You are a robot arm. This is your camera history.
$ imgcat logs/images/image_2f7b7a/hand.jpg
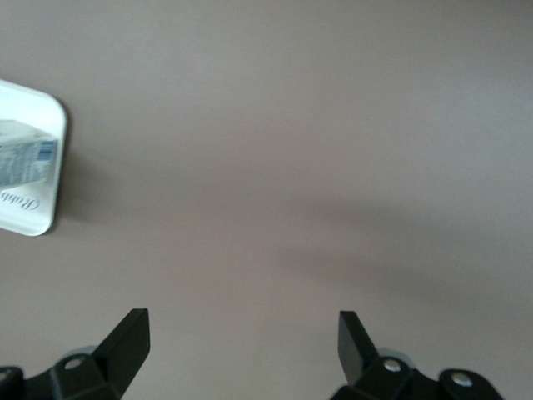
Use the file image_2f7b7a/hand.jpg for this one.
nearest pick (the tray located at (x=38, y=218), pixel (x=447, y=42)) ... pixel (x=447, y=42)
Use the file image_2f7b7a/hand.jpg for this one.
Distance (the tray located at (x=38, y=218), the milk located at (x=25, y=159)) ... 111 millimeters
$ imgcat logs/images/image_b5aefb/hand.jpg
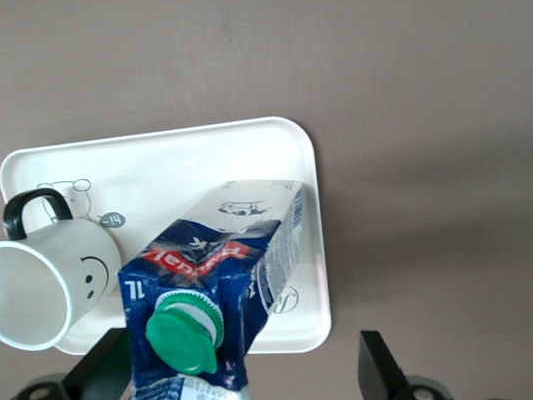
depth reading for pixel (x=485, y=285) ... 329 millimeters
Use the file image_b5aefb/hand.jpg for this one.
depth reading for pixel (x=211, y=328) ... 164 millimeters
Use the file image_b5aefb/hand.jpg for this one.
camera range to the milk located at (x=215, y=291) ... 166 millimeters
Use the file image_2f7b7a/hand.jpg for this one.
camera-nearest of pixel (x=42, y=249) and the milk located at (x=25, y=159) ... the milk located at (x=25, y=159)
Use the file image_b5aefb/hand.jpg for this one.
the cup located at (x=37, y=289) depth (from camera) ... 355 millimeters
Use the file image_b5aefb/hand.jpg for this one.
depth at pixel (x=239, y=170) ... 336 millimeters
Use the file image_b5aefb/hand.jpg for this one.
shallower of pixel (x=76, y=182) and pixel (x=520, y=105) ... pixel (x=520, y=105)
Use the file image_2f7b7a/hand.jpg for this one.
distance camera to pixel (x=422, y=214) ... 471 millimeters
